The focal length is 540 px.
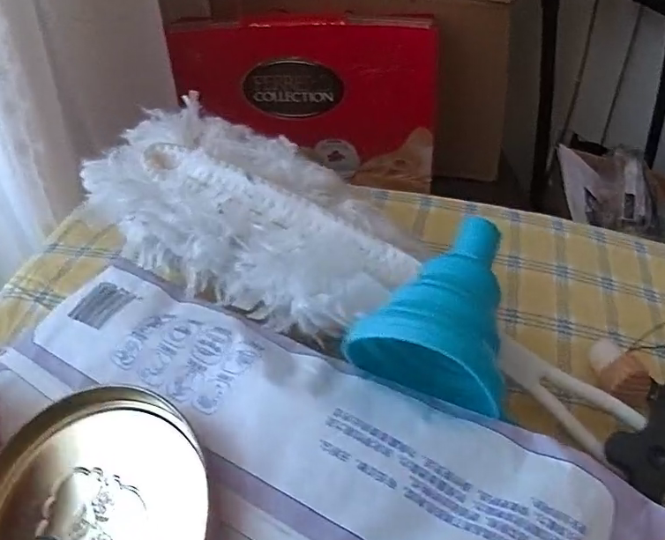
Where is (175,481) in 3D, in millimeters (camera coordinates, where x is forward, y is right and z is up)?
(163, -51, -68)

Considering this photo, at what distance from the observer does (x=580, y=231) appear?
0.327 meters

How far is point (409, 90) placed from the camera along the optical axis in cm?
58.5

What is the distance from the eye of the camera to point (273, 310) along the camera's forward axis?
0.731 ft

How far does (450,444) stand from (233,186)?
15.2 cm

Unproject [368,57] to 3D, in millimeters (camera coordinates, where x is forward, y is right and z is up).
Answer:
(569, 44, 237)

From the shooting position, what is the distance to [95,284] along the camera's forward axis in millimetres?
247

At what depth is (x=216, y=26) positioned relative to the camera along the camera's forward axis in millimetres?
572

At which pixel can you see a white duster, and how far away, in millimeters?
(244, 225), 234 millimeters

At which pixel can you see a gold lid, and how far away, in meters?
(95, 532), 0.160 meters

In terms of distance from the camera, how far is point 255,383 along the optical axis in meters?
0.184

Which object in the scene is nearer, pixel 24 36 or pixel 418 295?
pixel 418 295

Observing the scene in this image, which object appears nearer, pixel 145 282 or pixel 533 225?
pixel 145 282

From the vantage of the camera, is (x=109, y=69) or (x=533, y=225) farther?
(x=109, y=69)

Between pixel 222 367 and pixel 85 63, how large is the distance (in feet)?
1.266

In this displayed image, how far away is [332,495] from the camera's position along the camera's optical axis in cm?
15.0

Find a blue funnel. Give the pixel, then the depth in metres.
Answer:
(435, 331), 0.167 metres

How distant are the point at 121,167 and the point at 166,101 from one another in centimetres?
30.7

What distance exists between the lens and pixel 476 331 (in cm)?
17.3

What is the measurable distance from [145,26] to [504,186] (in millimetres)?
503
